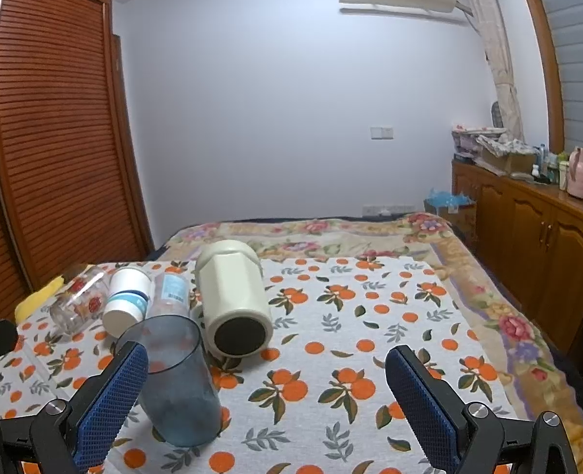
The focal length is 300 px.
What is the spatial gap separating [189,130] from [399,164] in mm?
1666

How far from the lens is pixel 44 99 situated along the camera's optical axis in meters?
0.72

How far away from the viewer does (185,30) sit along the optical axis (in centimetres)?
187.8

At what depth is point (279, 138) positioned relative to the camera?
2.18m

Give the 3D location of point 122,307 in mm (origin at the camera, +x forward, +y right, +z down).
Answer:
(314, -206, 84)

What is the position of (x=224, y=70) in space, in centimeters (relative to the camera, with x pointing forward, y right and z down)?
(200.5, -48.8, -129.5)

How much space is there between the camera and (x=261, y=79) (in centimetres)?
202.5

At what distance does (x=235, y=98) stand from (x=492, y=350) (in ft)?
7.25

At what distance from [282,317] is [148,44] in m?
2.59

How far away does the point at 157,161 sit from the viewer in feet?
7.54

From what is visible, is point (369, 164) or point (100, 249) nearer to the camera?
point (100, 249)

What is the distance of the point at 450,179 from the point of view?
2174 millimetres

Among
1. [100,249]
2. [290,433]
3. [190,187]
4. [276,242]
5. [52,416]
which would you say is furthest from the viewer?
[190,187]

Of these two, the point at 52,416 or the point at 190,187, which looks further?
the point at 190,187

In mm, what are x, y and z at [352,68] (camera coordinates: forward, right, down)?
(1952, 472, -1259)

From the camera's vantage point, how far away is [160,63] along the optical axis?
6.507 feet

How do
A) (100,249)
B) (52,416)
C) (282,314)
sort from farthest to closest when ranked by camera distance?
(100,249) → (282,314) → (52,416)

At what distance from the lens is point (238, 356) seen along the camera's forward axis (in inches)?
11.66

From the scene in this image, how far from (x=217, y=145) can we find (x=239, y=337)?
217.2 centimetres

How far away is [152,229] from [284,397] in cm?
260.9

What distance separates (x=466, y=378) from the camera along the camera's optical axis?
240 mm

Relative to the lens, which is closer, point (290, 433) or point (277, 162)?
point (290, 433)

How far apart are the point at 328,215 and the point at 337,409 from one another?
218.1 centimetres
